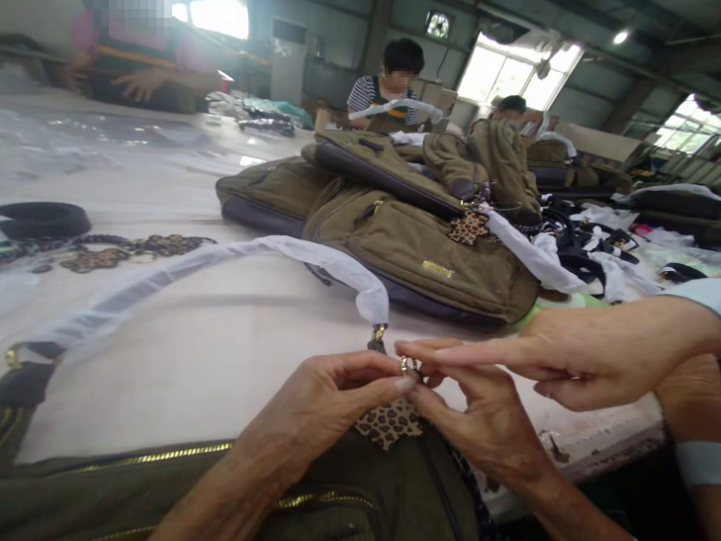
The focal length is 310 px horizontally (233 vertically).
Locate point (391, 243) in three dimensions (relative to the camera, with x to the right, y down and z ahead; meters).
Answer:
(0.039, -0.045, 0.375)

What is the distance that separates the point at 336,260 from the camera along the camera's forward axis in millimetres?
333

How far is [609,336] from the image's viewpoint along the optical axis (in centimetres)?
18.0

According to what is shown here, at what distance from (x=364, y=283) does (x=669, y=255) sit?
3.136ft

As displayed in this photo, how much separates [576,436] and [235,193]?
0.589 m

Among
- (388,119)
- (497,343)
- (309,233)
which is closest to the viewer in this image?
(497,343)

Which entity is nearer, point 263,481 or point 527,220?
point 263,481

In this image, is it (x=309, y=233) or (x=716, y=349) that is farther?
(x=309, y=233)

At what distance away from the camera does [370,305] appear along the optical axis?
32.2cm

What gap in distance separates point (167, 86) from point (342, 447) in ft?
5.536

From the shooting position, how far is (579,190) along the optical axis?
1.267 m

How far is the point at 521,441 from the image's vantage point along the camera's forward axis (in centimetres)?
18.8

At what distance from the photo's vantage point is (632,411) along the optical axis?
32.1 centimetres

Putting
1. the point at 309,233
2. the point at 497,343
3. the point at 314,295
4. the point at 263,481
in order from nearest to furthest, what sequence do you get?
the point at 263,481 < the point at 497,343 < the point at 309,233 < the point at 314,295

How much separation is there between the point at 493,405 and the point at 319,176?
19.39 inches

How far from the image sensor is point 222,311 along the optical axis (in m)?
0.387

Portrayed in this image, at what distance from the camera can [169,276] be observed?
0.340 m

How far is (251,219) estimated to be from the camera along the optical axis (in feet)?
1.613

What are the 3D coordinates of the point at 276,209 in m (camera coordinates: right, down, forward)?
(-0.125, -0.123, 0.484)

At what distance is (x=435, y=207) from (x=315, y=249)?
191mm

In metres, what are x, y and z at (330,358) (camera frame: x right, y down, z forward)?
(-0.020, 0.082, 0.221)

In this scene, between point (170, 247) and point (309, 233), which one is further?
point (170, 247)

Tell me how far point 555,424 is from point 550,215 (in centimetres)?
66.0
